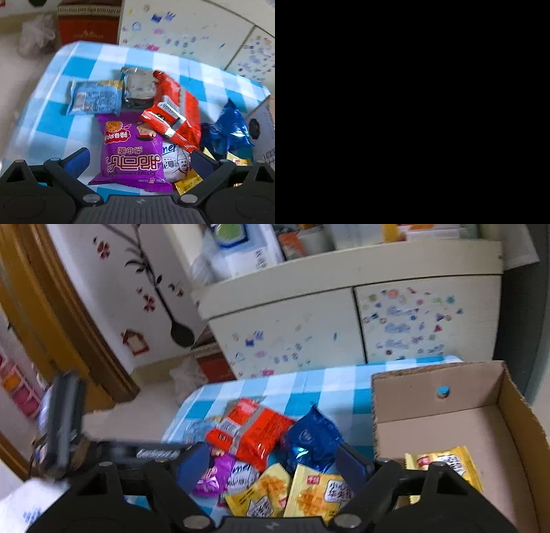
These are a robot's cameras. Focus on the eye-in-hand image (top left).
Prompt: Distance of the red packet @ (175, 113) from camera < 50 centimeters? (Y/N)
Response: Y

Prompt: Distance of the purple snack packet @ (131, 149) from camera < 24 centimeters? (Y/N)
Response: Y

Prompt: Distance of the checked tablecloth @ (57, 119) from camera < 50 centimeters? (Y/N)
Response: Y

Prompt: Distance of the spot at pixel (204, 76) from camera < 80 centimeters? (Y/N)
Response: Y

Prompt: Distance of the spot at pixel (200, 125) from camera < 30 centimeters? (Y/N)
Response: Y

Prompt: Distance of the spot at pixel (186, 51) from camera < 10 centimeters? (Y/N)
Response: N

